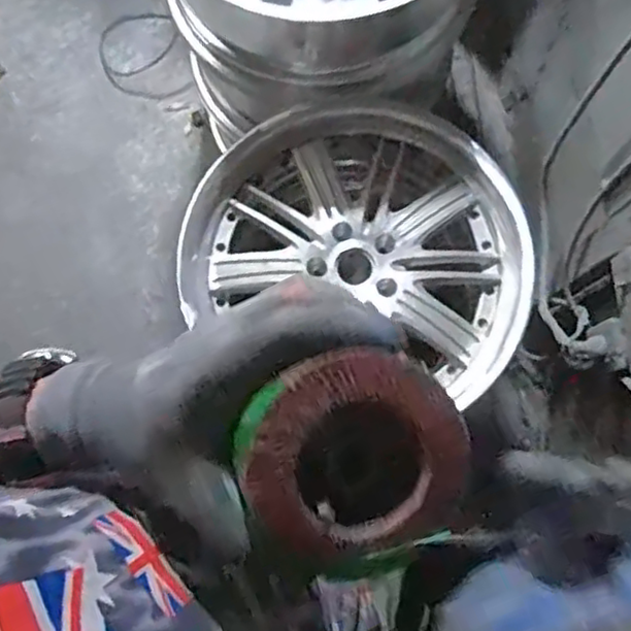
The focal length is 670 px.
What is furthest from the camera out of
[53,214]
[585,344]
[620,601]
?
[53,214]

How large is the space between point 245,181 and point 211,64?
241 mm

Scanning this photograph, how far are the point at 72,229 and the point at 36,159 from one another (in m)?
0.17

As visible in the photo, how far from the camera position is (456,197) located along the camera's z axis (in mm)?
1002

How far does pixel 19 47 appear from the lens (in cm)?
145.5

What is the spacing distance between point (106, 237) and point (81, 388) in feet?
3.72

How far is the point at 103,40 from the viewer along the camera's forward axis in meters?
1.45

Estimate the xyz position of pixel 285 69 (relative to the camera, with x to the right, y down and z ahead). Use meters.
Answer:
(-0.045, -0.362, 0.993)

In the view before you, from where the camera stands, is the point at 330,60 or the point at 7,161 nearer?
the point at 330,60

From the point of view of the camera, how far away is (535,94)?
121.7 centimetres

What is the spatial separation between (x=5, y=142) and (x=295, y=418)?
1.37m

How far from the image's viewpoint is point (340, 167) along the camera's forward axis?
1.11 metres

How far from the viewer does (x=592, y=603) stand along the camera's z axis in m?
0.25

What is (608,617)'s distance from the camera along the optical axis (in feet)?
0.80

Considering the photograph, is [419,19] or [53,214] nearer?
[419,19]

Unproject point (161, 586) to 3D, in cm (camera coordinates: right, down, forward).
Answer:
(-7.3, 12.8, 31.9)

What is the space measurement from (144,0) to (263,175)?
0.68 meters

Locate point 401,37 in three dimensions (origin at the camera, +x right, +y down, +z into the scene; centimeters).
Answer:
(12.1, -39.1, 94.7)

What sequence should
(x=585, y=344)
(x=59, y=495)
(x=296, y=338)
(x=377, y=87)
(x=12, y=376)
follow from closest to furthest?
(x=296, y=338) → (x=59, y=495) → (x=12, y=376) → (x=585, y=344) → (x=377, y=87)

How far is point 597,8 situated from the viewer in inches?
39.41

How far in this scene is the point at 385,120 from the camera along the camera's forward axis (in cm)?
99.5

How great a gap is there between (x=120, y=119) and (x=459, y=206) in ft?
2.64
